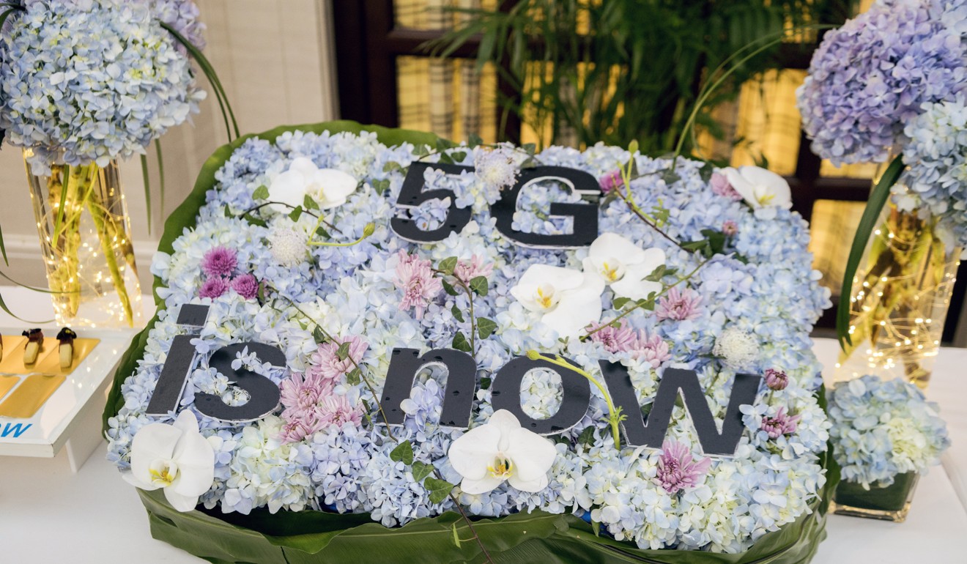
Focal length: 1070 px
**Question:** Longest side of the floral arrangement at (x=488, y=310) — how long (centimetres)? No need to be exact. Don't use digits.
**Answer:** sixty-one centimetres

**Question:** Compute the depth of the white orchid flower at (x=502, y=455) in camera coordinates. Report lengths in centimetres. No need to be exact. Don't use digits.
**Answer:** eighty-nine centimetres

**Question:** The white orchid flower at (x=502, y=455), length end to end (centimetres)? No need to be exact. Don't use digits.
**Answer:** nine centimetres

